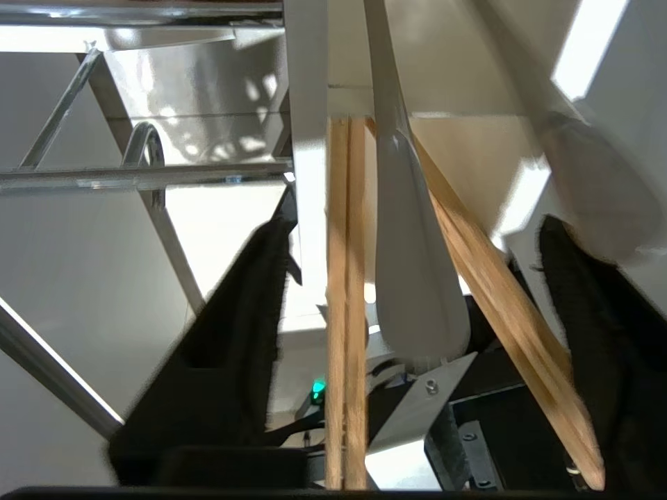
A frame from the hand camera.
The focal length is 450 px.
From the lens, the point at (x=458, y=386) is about 36.6 cm away.
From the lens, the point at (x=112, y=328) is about 65.8 cm away.
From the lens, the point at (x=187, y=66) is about 74.5 cm away.
